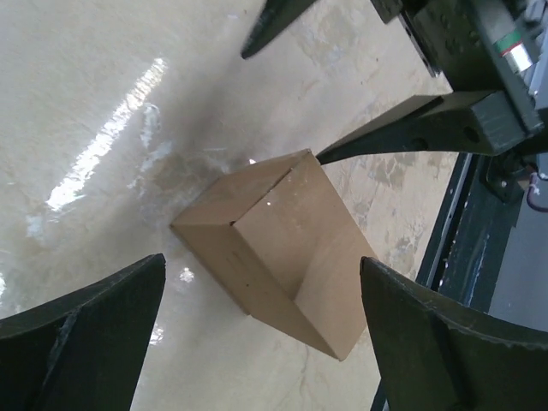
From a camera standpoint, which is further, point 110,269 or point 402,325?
point 110,269

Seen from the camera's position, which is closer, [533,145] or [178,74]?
[178,74]

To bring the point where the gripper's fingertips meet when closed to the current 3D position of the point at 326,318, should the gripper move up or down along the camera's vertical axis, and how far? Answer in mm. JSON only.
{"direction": "down", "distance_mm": 34}

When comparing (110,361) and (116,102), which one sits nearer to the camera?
(110,361)

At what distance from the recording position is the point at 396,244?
14.81 inches

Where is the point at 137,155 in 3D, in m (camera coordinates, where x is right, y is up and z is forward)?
(-0.101, 0.038, 0.237)

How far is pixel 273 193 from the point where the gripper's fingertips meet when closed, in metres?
0.035

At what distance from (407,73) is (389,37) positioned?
1.83 inches

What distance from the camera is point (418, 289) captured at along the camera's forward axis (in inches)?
4.01

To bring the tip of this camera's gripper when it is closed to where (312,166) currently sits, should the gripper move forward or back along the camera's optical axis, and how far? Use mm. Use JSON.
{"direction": "forward", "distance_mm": 28}

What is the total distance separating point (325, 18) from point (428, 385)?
0.341 metres

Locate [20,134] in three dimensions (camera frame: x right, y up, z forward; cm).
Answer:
(-15.9, 4.6, 20.2)

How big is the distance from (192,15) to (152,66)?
0.055 m

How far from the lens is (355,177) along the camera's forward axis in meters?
0.346

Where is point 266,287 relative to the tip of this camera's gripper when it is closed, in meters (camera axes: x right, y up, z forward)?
(0.001, -0.019, 0.034)

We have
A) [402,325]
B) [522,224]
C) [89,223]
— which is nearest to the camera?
[402,325]

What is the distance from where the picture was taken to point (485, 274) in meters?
0.456

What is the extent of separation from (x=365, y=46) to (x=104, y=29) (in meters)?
0.255

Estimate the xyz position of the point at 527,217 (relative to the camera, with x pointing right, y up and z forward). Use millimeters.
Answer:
(395, -14, 524)

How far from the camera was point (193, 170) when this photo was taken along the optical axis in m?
0.258

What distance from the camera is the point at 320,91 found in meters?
0.324

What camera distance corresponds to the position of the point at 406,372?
0.095 metres

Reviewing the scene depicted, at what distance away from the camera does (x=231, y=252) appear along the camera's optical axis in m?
0.183

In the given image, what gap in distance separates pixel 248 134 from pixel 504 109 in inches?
7.78

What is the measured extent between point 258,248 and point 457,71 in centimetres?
11.7

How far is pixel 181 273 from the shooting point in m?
0.251

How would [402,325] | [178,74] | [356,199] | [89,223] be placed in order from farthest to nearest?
1. [356,199]
2. [178,74]
3. [89,223]
4. [402,325]
